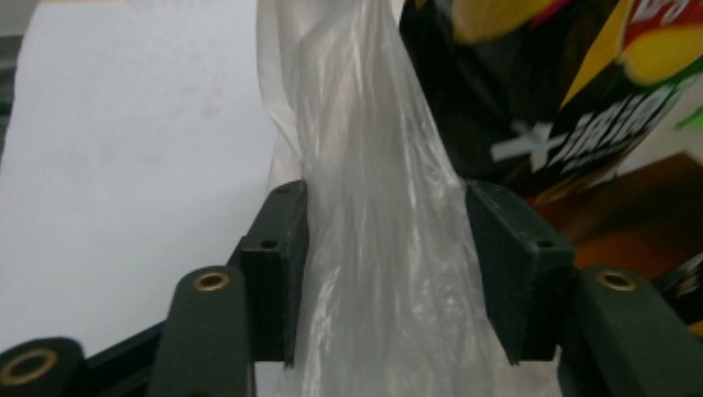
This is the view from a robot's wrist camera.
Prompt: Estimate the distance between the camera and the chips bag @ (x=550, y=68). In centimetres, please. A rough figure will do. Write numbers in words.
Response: eleven centimetres

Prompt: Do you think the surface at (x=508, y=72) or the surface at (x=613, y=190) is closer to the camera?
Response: the surface at (x=508, y=72)

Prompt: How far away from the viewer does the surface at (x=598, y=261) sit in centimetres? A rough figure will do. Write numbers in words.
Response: sixteen centimetres

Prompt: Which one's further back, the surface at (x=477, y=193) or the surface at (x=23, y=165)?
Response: the surface at (x=23, y=165)

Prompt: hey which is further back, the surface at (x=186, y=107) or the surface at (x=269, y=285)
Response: the surface at (x=186, y=107)

